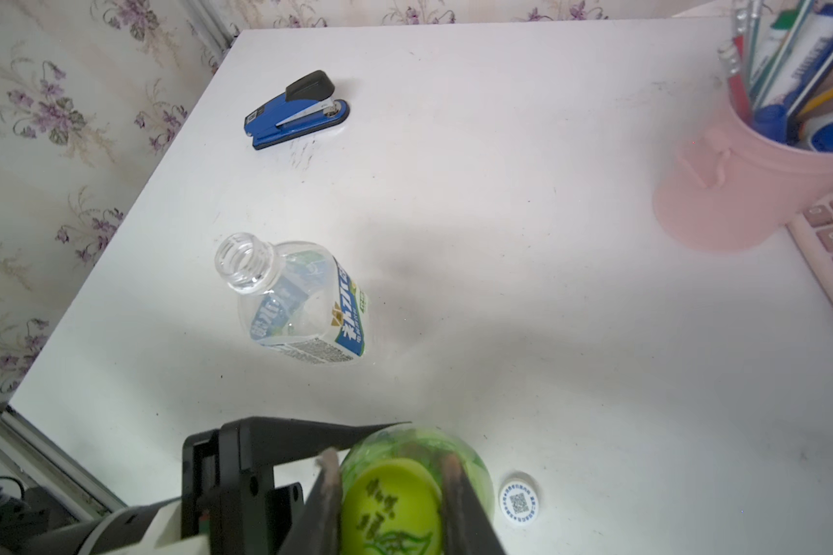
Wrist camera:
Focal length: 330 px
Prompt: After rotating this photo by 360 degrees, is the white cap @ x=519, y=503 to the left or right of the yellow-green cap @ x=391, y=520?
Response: Right

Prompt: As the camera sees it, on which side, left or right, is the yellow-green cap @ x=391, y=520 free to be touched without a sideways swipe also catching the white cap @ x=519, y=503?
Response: Left

